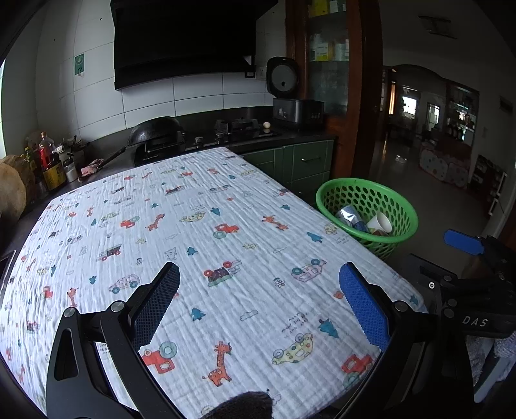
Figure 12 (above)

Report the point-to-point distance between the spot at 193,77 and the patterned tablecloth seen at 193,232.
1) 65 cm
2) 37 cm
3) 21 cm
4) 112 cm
4
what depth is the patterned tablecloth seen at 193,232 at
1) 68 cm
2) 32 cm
2
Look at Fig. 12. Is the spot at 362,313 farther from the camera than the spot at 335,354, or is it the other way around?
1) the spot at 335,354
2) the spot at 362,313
1
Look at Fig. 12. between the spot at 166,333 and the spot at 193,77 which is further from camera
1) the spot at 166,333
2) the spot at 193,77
2
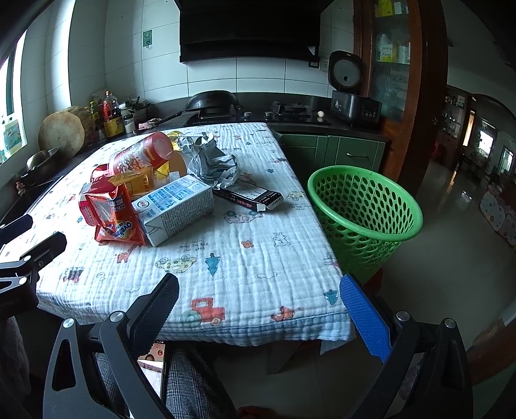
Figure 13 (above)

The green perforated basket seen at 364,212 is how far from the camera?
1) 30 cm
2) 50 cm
2
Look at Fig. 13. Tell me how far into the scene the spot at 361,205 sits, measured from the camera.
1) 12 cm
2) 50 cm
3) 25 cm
2
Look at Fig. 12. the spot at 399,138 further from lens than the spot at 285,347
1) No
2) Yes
2
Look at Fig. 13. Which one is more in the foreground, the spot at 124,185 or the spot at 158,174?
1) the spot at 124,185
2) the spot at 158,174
1
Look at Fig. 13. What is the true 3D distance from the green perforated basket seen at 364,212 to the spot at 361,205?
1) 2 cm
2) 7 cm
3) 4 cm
1
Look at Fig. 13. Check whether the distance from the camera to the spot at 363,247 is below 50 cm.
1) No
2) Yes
2
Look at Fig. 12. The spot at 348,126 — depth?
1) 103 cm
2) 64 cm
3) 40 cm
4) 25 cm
1
